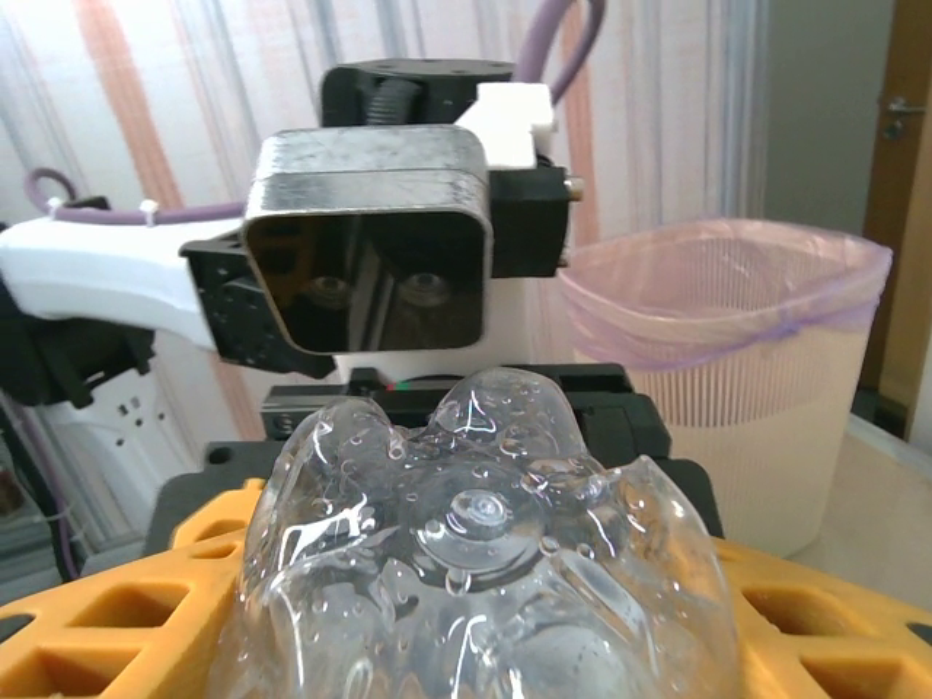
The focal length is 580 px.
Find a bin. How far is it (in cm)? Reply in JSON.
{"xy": [736, 321], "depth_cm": 42.5}
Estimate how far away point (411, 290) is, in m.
0.119
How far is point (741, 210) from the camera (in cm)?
85.1
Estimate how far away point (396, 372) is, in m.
0.167
